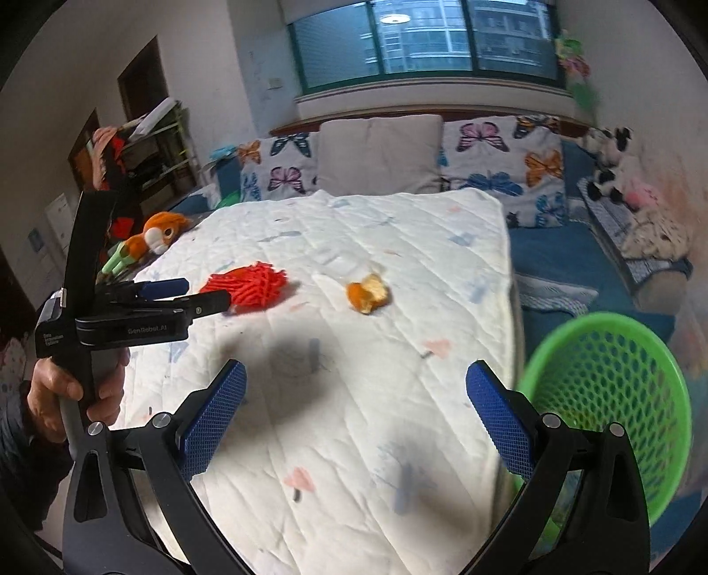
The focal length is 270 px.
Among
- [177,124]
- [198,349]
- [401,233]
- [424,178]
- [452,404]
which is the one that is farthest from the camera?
[177,124]

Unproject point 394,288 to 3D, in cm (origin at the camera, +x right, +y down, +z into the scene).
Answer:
(4.8, 0.4, 33.8)

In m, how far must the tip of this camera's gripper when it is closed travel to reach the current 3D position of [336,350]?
0.156

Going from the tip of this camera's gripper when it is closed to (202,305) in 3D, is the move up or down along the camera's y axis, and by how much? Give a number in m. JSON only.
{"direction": "up", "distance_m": 0.022}

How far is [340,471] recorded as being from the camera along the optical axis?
0.180 metres

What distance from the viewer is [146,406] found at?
24.3cm

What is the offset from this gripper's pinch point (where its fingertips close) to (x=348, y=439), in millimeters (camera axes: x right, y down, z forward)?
(-8, 92, 73)

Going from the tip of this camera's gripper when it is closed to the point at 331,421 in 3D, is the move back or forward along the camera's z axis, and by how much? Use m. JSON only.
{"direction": "forward", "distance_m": 0.089}

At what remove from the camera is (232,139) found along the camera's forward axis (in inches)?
59.10

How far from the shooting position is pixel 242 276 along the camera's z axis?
35.6cm

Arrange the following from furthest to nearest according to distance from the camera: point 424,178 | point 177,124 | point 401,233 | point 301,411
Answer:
1. point 177,124
2. point 424,178
3. point 401,233
4. point 301,411

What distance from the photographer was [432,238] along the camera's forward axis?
1.360 ft

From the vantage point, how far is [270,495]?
167 millimetres

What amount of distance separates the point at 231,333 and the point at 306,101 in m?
2.056

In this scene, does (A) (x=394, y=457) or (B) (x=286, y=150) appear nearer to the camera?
(A) (x=394, y=457)

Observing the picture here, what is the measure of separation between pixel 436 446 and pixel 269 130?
191.2cm

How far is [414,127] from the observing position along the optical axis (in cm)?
97.5

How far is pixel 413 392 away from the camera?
0.740ft

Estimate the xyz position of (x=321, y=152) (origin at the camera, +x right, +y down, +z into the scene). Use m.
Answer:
(-0.167, -0.631, 1.184)

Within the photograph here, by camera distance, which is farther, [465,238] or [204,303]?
[465,238]

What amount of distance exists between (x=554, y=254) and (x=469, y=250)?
2.254 ft

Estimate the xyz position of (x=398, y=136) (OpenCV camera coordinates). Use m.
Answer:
(0.178, -0.622, 1.010)

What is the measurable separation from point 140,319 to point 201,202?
1.843 meters

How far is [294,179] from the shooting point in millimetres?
1246

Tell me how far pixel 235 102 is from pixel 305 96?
62.5cm

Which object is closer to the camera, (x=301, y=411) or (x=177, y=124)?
(x=301, y=411)

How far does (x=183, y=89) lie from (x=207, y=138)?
483 millimetres
